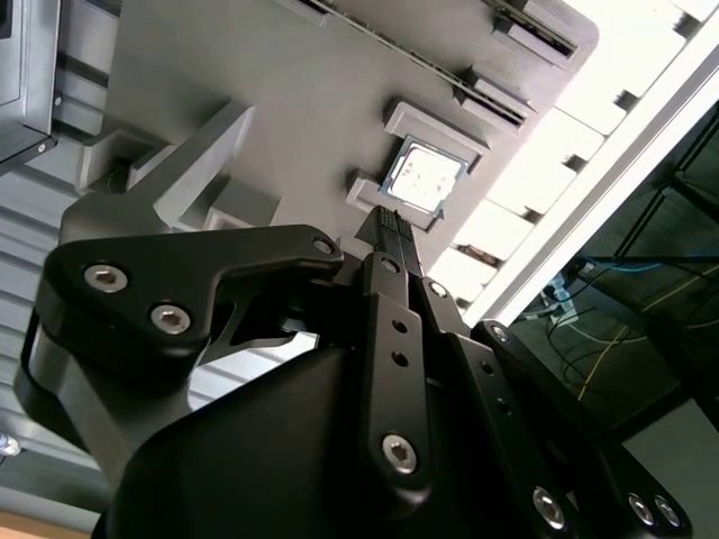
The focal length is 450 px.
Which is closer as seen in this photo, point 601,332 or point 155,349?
point 155,349

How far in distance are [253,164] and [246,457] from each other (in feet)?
0.73

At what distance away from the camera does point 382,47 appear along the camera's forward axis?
22.4 centimetres

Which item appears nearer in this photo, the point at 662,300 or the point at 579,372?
the point at 662,300

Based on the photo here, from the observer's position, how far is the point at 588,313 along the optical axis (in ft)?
4.44

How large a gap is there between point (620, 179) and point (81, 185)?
0.30 metres

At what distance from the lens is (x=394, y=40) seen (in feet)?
0.73

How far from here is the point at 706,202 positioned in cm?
100.9

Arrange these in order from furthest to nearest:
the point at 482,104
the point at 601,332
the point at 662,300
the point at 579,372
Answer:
the point at 579,372 > the point at 601,332 > the point at 662,300 > the point at 482,104

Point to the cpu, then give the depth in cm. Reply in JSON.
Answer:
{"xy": [424, 177], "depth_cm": 24.8}

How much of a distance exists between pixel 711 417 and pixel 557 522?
51.08 inches

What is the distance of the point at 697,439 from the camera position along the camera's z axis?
145.2cm

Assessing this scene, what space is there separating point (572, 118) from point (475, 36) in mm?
74

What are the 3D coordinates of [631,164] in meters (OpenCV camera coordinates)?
(0.160, -0.060, 0.257)

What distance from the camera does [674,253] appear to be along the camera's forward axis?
1.21 meters

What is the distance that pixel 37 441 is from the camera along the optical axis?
1.530 feet

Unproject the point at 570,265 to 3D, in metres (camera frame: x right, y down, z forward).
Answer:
(0.594, -0.005, 1.240)

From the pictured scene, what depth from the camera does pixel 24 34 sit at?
0.722 ft
